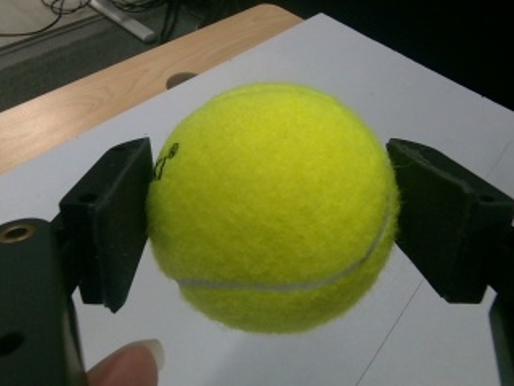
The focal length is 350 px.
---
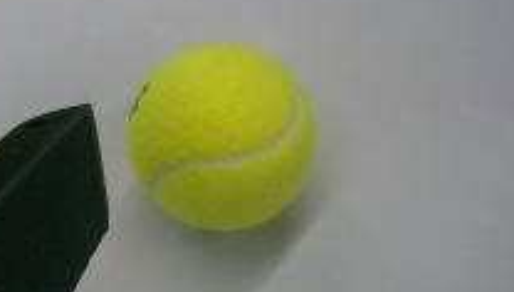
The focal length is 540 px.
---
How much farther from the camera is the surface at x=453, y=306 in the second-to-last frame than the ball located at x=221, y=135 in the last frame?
97 millimetres.
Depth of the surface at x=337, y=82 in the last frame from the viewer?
257 millimetres.
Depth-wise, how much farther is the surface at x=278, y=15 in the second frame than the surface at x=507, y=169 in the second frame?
39 millimetres.
